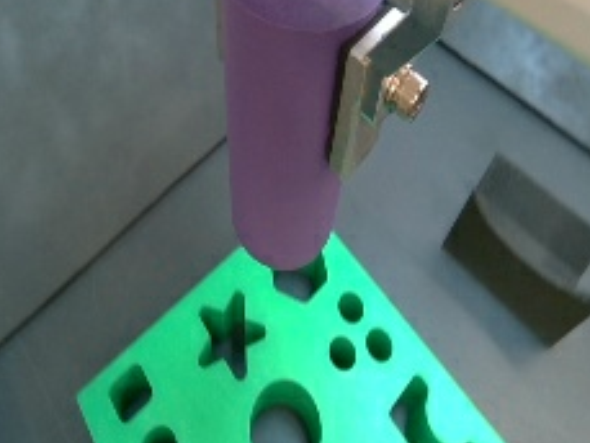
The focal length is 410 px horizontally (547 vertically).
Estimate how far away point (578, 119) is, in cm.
51.1
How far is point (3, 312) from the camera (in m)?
0.351
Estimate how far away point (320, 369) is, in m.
0.311
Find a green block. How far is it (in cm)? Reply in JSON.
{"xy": [173, 415], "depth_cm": 29.0}
